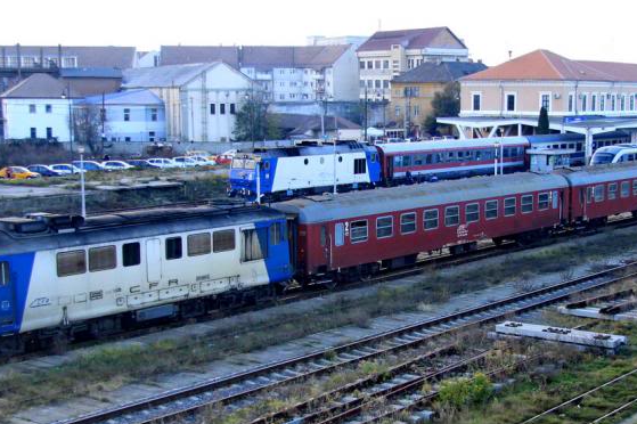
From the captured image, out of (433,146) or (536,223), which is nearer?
(536,223)

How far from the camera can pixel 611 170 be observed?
141ft

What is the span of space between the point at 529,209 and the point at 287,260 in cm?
1326

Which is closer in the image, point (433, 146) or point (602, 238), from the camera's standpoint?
point (602, 238)

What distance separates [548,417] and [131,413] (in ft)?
25.9

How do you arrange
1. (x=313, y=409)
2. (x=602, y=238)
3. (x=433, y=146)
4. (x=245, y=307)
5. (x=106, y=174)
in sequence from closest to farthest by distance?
(x=313, y=409) → (x=245, y=307) → (x=602, y=238) → (x=433, y=146) → (x=106, y=174)

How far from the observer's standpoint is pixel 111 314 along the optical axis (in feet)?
78.5

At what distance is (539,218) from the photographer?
38483mm

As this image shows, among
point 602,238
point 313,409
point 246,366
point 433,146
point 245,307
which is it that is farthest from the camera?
point 433,146

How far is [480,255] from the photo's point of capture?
36255 millimetres

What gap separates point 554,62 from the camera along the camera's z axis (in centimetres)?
7890

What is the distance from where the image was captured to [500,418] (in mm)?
17707

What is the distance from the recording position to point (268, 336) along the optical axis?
952 inches

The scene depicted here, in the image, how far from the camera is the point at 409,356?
21.9 meters

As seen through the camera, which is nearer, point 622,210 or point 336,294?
point 336,294

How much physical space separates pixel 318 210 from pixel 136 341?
7.40 m

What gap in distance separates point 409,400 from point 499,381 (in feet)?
8.26

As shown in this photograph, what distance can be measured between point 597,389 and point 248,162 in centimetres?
2820

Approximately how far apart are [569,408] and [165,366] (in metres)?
8.93

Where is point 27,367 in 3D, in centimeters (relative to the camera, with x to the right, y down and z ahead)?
(-644, 348, 2204)

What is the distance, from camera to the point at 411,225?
32.3m

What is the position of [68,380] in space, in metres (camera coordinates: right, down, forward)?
(-5.22, 3.55, 20.69)

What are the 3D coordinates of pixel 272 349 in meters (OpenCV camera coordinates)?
(-1.09, 3.31, 23.24)
